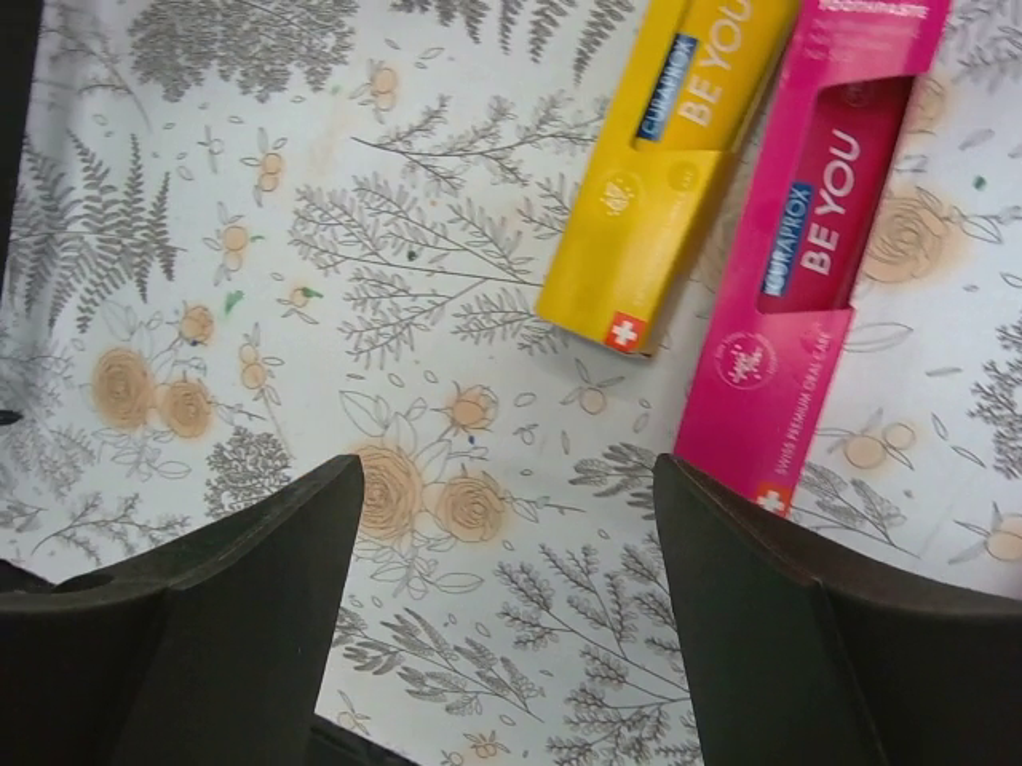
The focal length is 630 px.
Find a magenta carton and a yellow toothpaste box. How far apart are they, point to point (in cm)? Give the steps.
Magenta carton: pixel (856, 51), depth ≈ 16.2 cm
Yellow toothpaste box: pixel (705, 59), depth ≈ 18.3 cm
Offset across the image ≈ 3.4 cm
Depth offset = 18.3 - 16.2 = 2.1 cm
Straight-line distance = sqrt(offset across the image^2 + depth offset^2) = sqrt(3.4^2 + 2.1^2) = 4.0 cm
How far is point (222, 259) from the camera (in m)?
0.277
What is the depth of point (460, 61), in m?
0.234
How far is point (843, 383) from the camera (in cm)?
19.9
